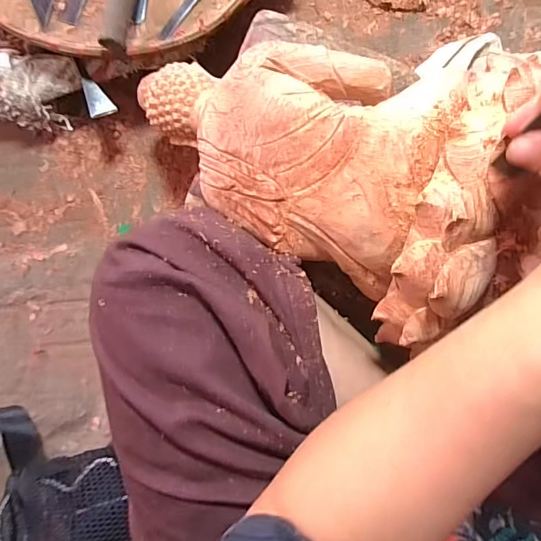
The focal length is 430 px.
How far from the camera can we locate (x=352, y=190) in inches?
10.53

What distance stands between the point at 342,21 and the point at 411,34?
3.17 inches

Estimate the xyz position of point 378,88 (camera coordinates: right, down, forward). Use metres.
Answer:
(0.078, -0.131, 0.279)

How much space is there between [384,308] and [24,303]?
0.395m

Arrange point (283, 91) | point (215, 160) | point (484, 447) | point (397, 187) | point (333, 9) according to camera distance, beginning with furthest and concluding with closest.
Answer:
1. point (333, 9)
2. point (215, 160)
3. point (283, 91)
4. point (397, 187)
5. point (484, 447)

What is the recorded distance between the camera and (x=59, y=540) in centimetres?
41.1

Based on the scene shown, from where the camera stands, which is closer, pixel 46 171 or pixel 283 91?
pixel 283 91

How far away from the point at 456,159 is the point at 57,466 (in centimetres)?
43.5

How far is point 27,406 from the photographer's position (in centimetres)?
49.7

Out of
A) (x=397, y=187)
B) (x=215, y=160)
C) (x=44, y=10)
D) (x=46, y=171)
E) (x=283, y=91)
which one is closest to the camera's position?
(x=397, y=187)

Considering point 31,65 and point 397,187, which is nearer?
point 397,187

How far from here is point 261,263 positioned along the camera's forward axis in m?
0.303

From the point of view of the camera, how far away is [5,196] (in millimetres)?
498

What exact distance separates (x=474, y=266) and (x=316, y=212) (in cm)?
11.0

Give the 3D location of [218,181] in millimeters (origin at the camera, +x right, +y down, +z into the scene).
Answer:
(-36, -68, 315)

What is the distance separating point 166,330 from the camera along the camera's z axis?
0.954 ft

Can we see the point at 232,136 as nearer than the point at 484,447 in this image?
No

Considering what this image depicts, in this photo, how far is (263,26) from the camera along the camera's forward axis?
1.146 feet

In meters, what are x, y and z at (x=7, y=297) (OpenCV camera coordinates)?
(-0.268, 0.020, 0.498)

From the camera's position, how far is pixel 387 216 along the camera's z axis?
26.0 cm

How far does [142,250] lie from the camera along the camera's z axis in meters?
0.290

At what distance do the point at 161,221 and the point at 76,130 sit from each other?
25.0 centimetres

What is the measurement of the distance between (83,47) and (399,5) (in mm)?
325
